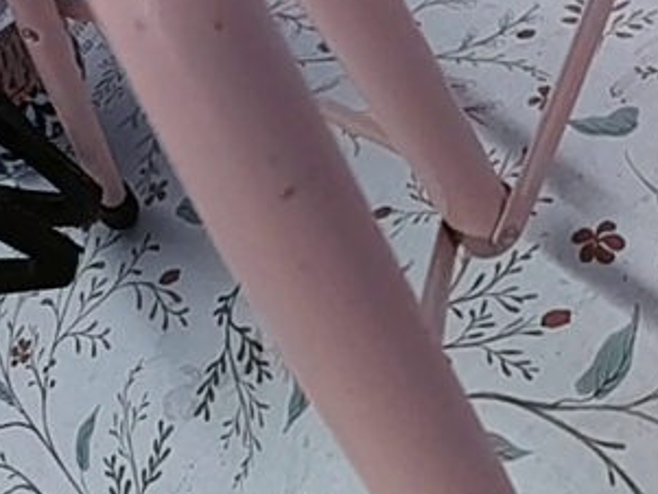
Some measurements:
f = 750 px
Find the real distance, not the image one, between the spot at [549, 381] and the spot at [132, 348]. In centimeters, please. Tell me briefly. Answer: Looks like 17.6 centimeters.
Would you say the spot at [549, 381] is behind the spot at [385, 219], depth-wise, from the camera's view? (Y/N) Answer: N
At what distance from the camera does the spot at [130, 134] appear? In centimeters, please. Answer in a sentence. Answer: That's 39.2 centimeters.
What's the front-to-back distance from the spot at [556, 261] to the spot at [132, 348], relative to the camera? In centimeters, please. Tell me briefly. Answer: Looks like 7.4 centimeters.
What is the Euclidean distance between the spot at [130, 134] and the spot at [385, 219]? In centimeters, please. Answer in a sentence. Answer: They're about 18.0 centimeters apart.
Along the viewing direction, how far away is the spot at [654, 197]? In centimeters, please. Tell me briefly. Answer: Roughly 22.7 centimeters from the viewpoint.
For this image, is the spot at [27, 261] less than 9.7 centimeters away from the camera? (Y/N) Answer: N
